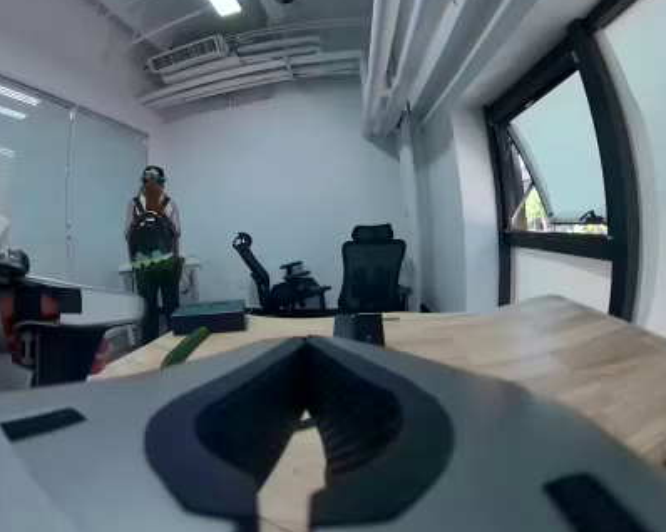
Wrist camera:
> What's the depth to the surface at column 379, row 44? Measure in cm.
The depth is 97.7 cm.
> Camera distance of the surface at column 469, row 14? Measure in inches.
Approximately 29.9 in.
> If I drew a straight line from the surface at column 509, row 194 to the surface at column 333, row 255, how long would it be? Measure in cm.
Approximately 169.9 cm.
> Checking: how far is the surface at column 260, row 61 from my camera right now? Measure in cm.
It's about 192.0 cm away.
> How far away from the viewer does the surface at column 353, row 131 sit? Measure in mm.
2426 mm, roughly.
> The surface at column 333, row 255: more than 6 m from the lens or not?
No
